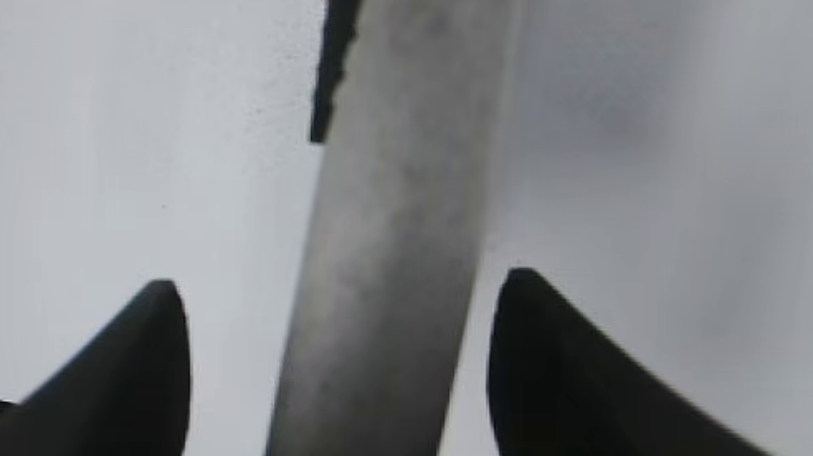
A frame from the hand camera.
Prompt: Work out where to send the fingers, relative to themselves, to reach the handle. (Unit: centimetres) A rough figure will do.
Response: Move 0cm to the right, 4cm up and 3cm back.

